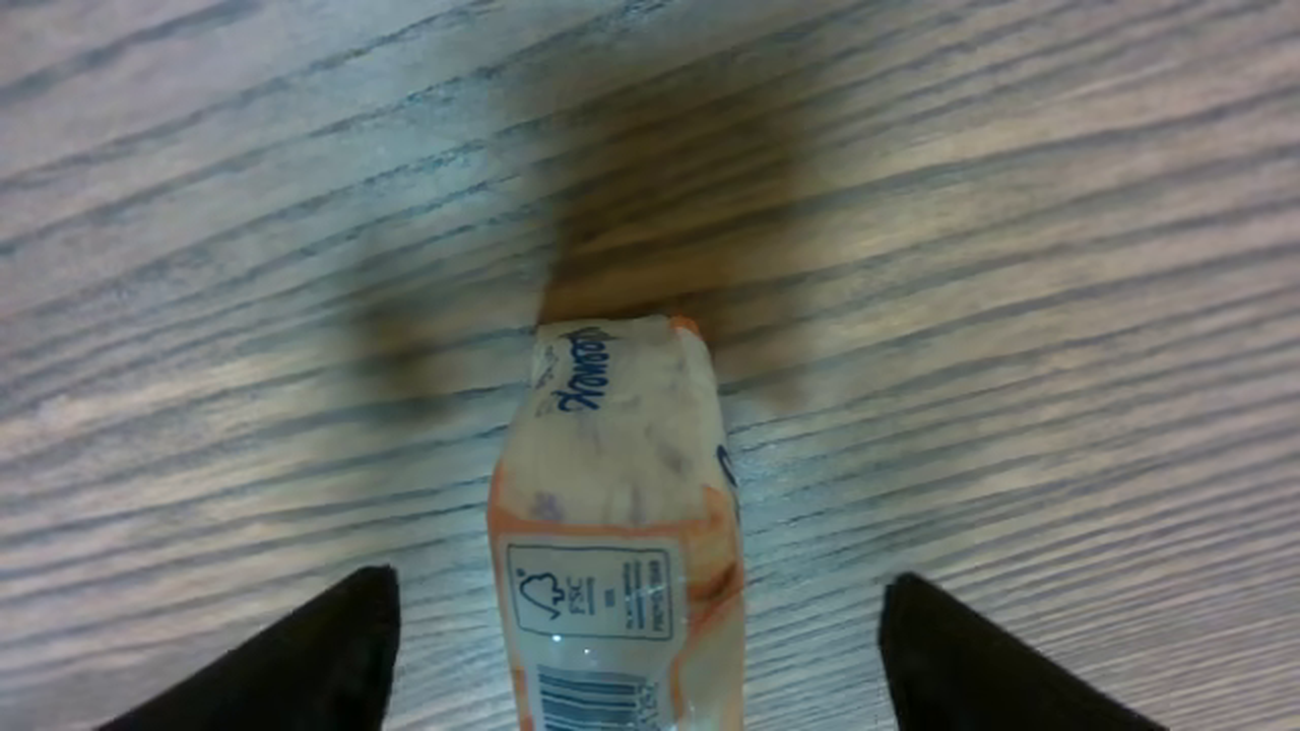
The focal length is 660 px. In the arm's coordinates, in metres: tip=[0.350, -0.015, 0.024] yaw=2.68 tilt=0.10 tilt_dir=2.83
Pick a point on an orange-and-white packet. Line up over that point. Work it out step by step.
Orange-and-white packet: pixel (618, 530)
Going straight down, the gripper lands at: (628, 485)
Error right in the picture: about -0.004 m
Error up in the picture: about 0.025 m (as if seen from straight overhead; perspective puts the point's pixel below the landing spot)
Picture right, in the arm's axes = (cos(yaw), sin(yaw)) = (cos(2.68), sin(2.68)) = (-0.895, 0.445)
Picture up, in the arm's axes = (-sin(yaw), cos(yaw)) = (-0.445, -0.895)
Move = error right * picture right + error up * picture up = -0.004 * (-0.895, 0.445) + 0.025 * (-0.445, -0.895) = (-0.008, -0.024) m
Target = tip + move = (0.350, -0.015) + (-0.008, -0.024) = (0.342, -0.039) m
Length of the move = sqrt((-0.008)^2 + (-0.024)^2) = 0.025 m
Lined up before the move (within 0.02 m)? 0.025 >= 0.02, so no
